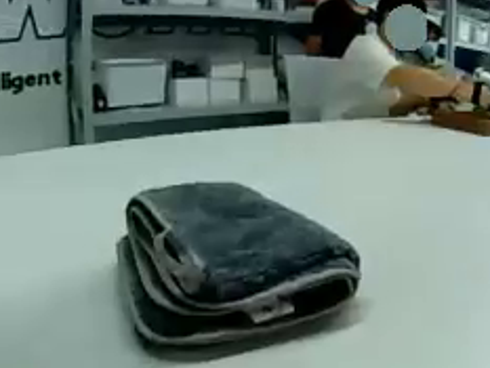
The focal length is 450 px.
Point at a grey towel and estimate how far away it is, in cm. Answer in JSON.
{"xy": [223, 263], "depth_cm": 32.2}
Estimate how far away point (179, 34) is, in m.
2.84
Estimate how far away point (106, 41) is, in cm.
252.8
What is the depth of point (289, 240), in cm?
36.1
